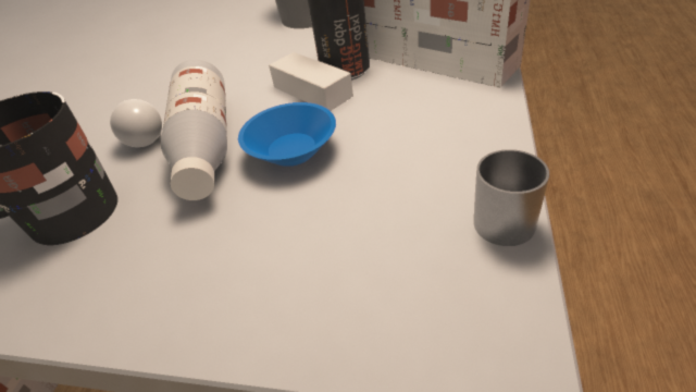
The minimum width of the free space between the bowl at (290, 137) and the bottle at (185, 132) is 0.9 cm.
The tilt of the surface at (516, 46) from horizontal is 90 degrees.
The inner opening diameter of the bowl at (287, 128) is 7.3 cm.
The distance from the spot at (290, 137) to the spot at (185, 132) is 8.9 cm.
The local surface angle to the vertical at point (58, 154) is 1 degree.
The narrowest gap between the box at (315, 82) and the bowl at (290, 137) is 2.3 cm.
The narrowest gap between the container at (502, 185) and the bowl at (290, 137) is 12.1 cm.
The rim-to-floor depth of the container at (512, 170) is 4.2 cm.
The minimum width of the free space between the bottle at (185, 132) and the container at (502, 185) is 18.3 cm.
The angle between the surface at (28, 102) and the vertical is 0 degrees.
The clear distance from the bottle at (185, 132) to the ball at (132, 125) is 0.9 cm.
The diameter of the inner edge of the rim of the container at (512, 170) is 3.8 cm.
